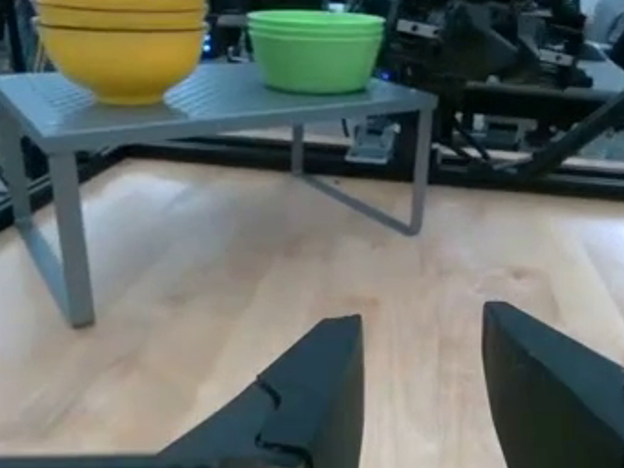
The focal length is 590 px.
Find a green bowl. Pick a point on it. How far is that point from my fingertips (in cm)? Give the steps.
Where the fingertips would meet: at (416, 323), depth ≈ 11.0 cm
Green bowl: at (313, 66), depth ≈ 47.1 cm
Ahead = object depth - fingertip depth = 47.1 - 11.0 = 36.1 cm
Right of the fingertips ≈ -4.8 cm
Down from the fingertips ≈ -14.1 cm
Total distance = √(ahead² + right² + down²) = √(36.1² + (-4.8)² + (-14.1)²) = 39.1 cm
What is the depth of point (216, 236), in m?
0.541
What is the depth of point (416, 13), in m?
0.533
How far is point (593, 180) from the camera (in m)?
0.682
